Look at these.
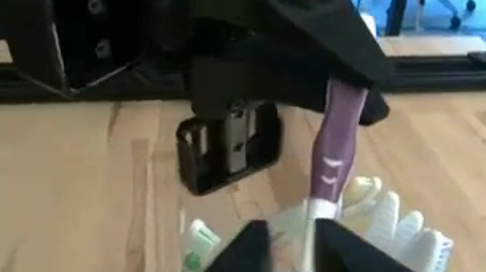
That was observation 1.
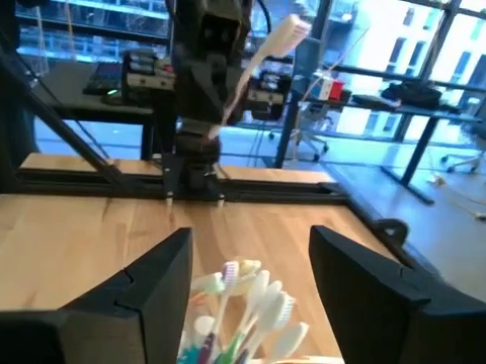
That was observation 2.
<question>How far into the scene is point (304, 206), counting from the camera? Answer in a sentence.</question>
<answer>From where the picture was taken, point (304, 206) is about 0.748 m away.</answer>
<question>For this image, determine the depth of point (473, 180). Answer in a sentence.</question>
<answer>The scene depth at point (473, 180) is 3.829 m.</answer>
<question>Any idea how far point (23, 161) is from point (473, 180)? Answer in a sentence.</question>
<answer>The straight-line distance between point (23, 161) and point (473, 180) is 4.422 m.</answer>
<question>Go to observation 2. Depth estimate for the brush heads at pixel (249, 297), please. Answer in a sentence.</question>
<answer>Relative to the camera, the brush heads at pixel (249, 297) sit at a depth of 0.274 m.</answer>
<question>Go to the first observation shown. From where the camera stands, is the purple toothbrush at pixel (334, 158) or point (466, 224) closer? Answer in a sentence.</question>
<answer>In the comparison between the purple toothbrush at pixel (334, 158) and point (466, 224), the closer to the camera is the purple toothbrush at pixel (334, 158).</answer>
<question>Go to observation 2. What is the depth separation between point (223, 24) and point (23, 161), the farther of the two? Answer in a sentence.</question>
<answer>Behind point (223, 24), at a greater camera distance, sits point (23, 161), by 0.301 m.</answer>
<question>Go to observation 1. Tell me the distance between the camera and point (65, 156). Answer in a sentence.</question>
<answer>From the lens, point (65, 156) is about 0.526 m away.</answer>
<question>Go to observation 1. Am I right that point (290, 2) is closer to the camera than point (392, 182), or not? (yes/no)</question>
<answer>yes</answer>
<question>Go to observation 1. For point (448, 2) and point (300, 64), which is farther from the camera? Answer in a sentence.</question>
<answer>Of point (448, 2) and point (300, 64), the camera is farther from point (448, 2).</answer>
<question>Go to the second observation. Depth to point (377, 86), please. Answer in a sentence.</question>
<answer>The distance from the camera to point (377, 86) comes out to 3.959 m.</answer>
